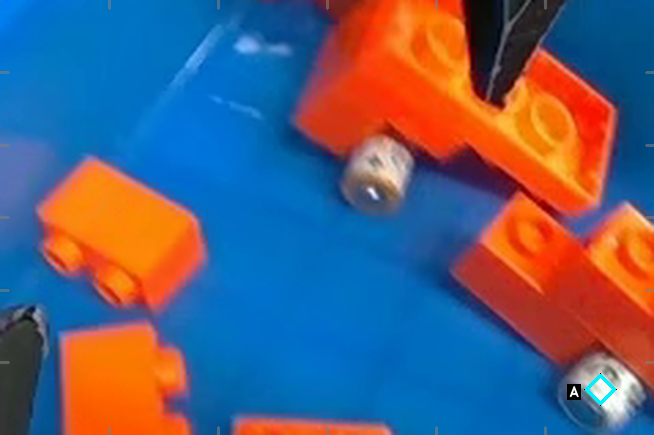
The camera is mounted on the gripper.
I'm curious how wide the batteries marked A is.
0.015 m
